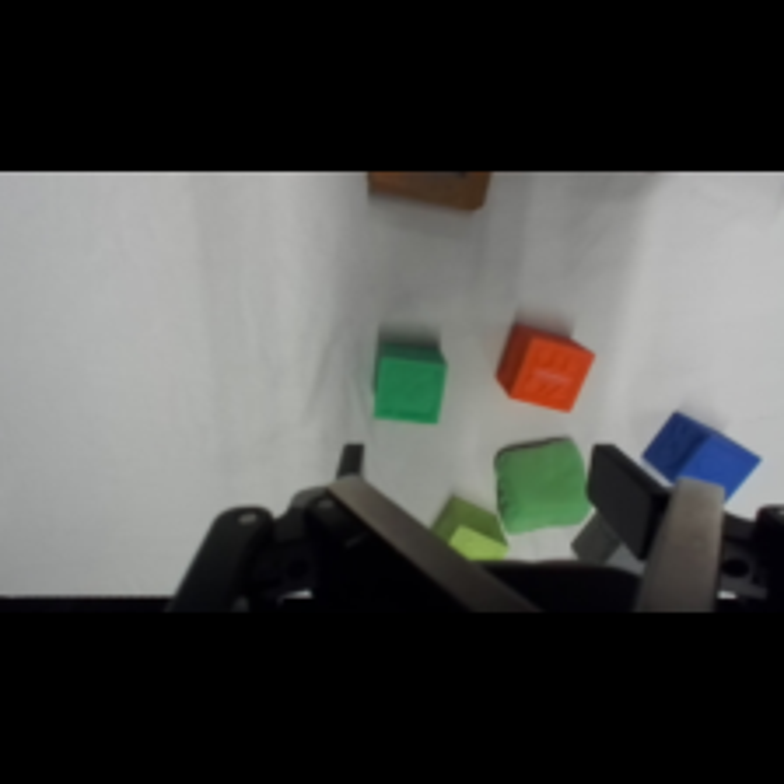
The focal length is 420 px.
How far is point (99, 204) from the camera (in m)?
0.351
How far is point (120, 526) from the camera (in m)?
0.456
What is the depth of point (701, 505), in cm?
9.8
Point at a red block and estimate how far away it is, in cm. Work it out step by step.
Pixel: (540, 369)
Edge pixels: (533, 404), (555, 337)
Size in the image = sqrt((555 - 533)^2 + (404 - 337)^2) = 71 px
Real size ≈ 5.7 cm
Depth = focal length * real size / size in the image = 420 * 5.7 / 71 = 33.7 cm
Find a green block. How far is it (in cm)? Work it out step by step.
Pixel: (411, 379)
Edge pixels: (375, 381), (441, 386)
Size in the image = sqrt((441 - 375)^2 + (386 - 381)^2) = 66 px
Real size ≈ 5.5 cm
Depth = focal length * real size / size in the image = 420 * 5.5 / 66 = 35.0 cm
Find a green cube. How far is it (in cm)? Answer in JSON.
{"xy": [477, 533], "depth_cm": 39.9}
